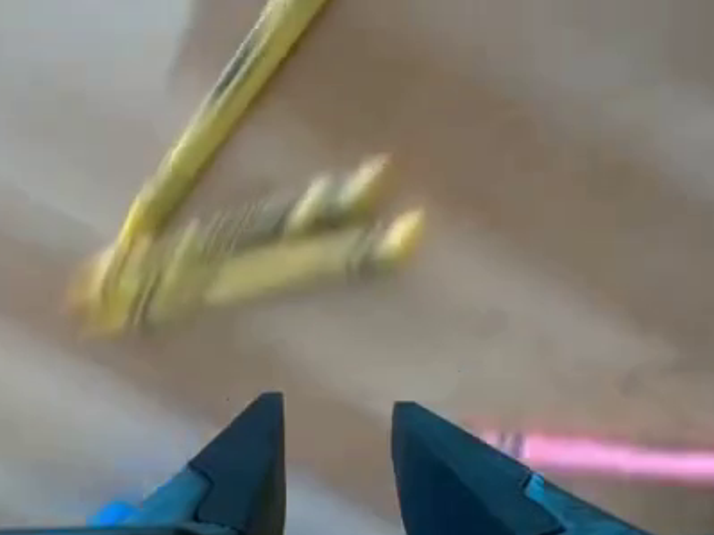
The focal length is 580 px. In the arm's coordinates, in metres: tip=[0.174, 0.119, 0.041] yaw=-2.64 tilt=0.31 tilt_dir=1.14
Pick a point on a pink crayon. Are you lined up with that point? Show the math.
Pink crayon: pixel (702, 467)
Spot straight below the gripper: (387, 295)
Gap right in the picture ≈ 0.090 m
Gap up in the picture ≈ -0.044 m
Picture right, in the arm's axes = (cos(yaw), sin(yaw)) = (cos(-2.64), sin(-2.64)) = (-0.877, -0.481)
Picture up, in the arm's axes = (-sin(yaw), cos(yaw)) = (0.481, -0.877)
Move = gap right × picture right + gap up × picture up = 0.090 × (-0.877, -0.481) + (-0.044) × (0.481, -0.877) = (-0.100, -0.005) m
New position = tip + move = (0.174, 0.119) + (-0.100, -0.005) = (0.074, 0.114) m
Distance to move = √((-0.100)² + (-0.005)²) = 0.100 m
Lined up (within 0.02 m)? 0.100 ≥ 0.02, so no
